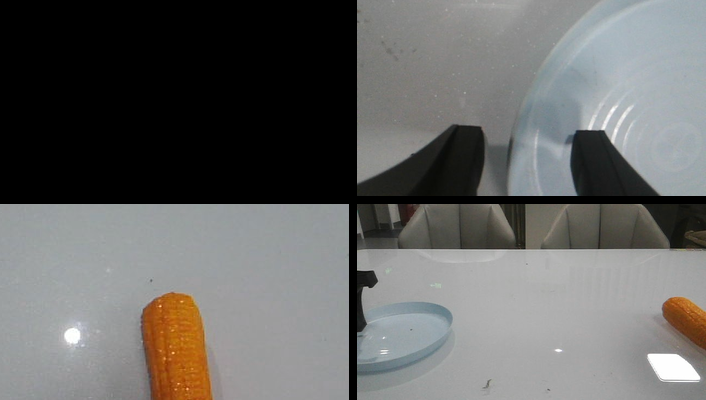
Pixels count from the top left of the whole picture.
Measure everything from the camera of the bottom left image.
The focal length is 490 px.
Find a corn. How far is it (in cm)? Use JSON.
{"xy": [180, 394], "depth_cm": 30.1}
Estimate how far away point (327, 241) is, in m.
0.410
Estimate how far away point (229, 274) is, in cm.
40.0
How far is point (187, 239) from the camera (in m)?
0.422
